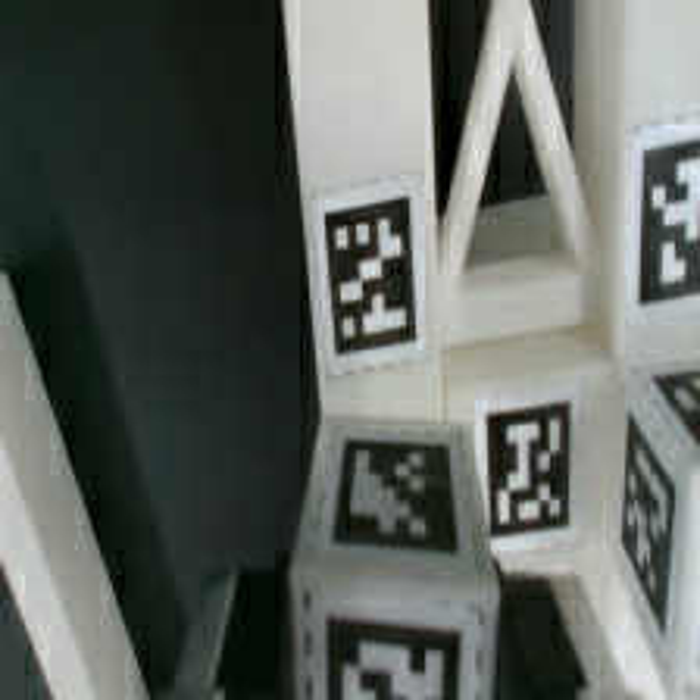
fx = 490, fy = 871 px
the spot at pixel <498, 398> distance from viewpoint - 12 cm
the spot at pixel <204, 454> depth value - 23 cm
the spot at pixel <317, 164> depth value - 11 cm
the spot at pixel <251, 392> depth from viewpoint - 23 cm
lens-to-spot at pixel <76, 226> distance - 22 cm
